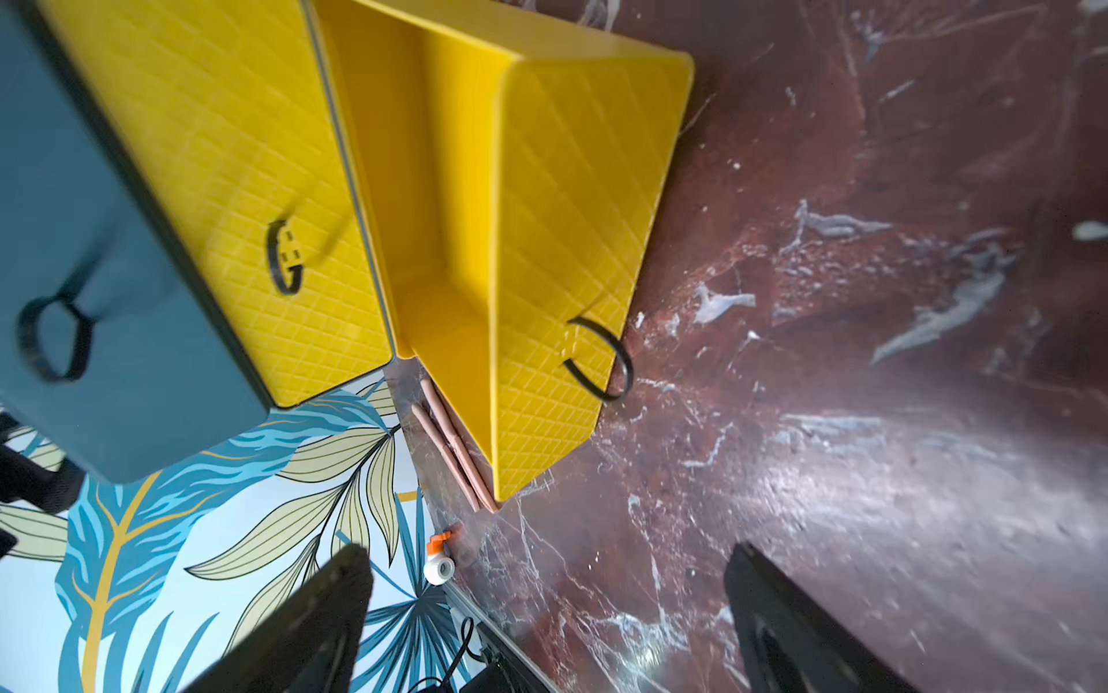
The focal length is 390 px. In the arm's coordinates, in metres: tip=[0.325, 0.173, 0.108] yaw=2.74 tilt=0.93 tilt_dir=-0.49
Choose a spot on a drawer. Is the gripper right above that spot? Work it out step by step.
Drawer: at (202, 73)
Where the gripper would land: (753, 418)
Offset right in the picture ~ -0.147 m
Offset up in the picture ~ 0.111 m
Picture right, in the arm's axes = (cos(yaw), sin(yaw)) = (cos(2.74), sin(2.74)) = (-0.920, 0.391)
Picture up, in the arm's axes = (-sin(yaw), cos(yaw)) = (-0.391, -0.920)
Move = offset right * picture right + offset up * picture up = -0.147 * (-0.920, 0.391) + 0.111 * (-0.391, -0.920) = (0.092, -0.160) m
New position = tip + move = (0.325, 0.173) + (0.092, -0.160) = (0.417, 0.013) m
Distance to move = sqrt(0.092**2 + (-0.160)**2) = 0.185 m
Lined up (within 0.02 m)? 0.185 >= 0.02, so no
